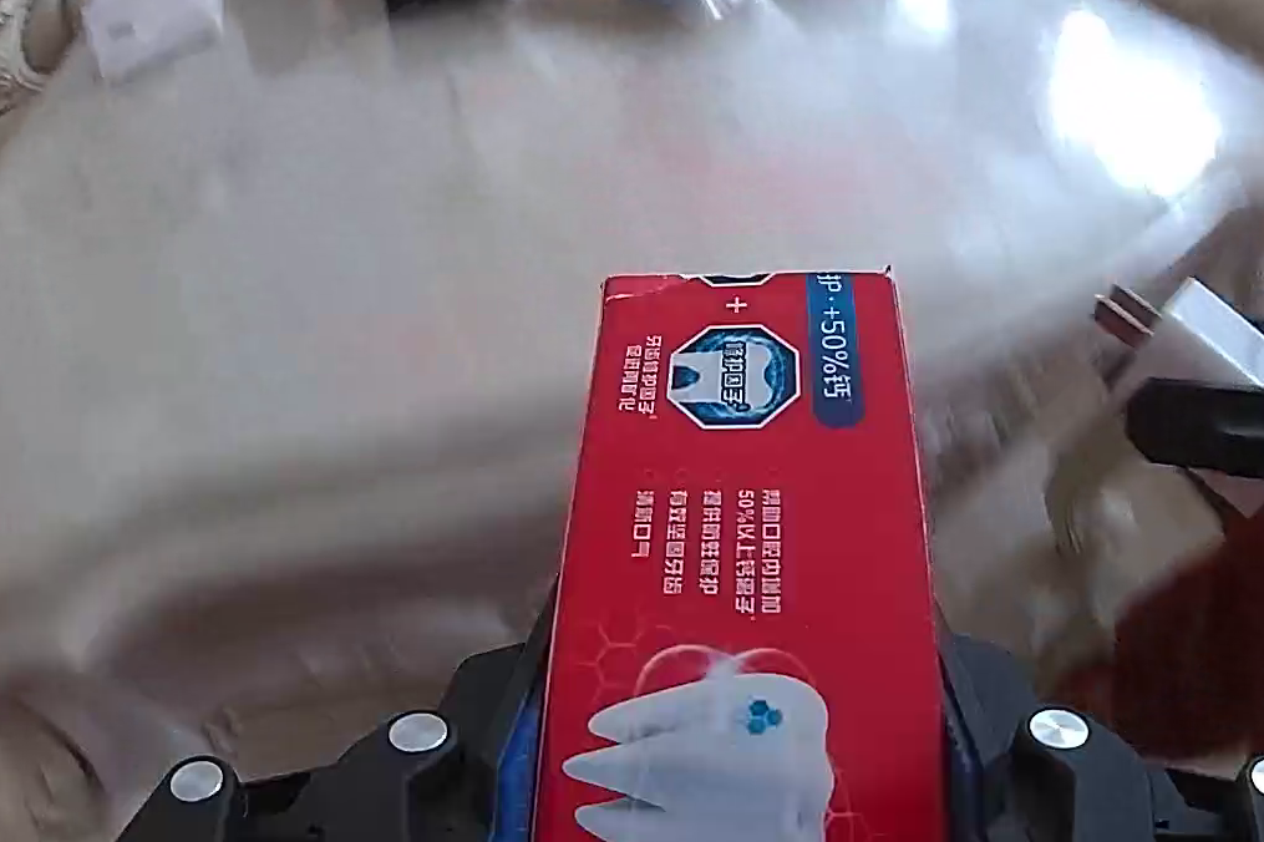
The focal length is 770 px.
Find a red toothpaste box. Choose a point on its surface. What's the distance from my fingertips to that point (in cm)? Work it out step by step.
Where the fingertips would meet: at (733, 606), depth ≈ 13.1 cm
Red toothpaste box: at (739, 785), depth ≈ 7.6 cm
Forward = object depth − fingertip depth = 7.6 − 13.1 = -5.5 cm
Right of the fingertips ≈ 0.1 cm
Down from the fingertips ≈ 0.6 cm
Straight-line distance = √(forward² + right² + down²) = √((-5.5)² + 0.1² + 0.6²) = 5.5 cm
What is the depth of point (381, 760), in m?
0.068
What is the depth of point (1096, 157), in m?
0.266
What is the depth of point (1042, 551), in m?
0.694
